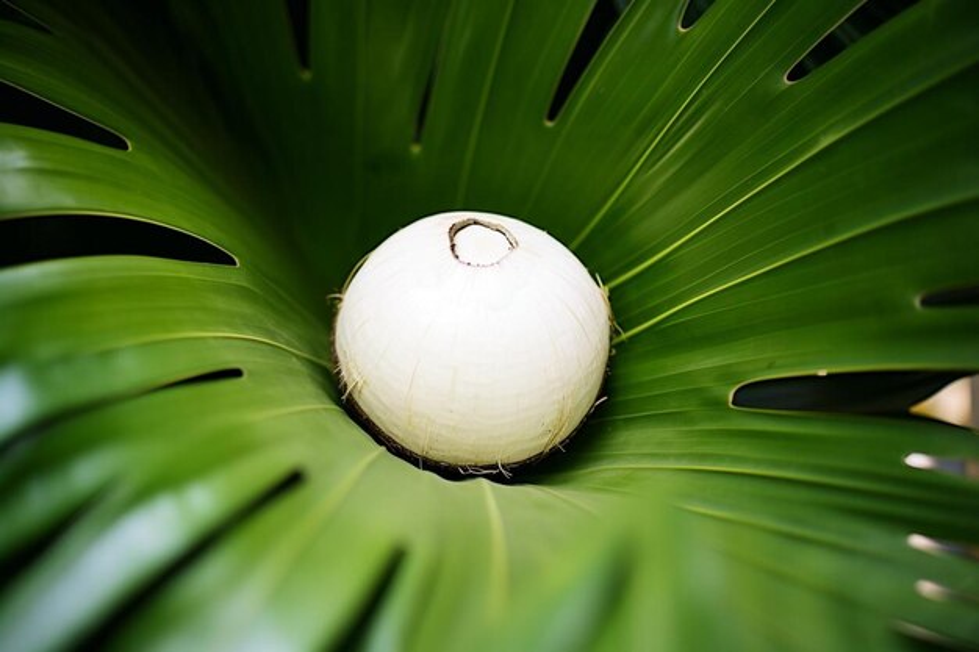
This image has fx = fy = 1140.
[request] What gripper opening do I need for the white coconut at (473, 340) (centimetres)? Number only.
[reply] 11.5
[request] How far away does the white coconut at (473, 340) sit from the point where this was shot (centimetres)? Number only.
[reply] 46.8
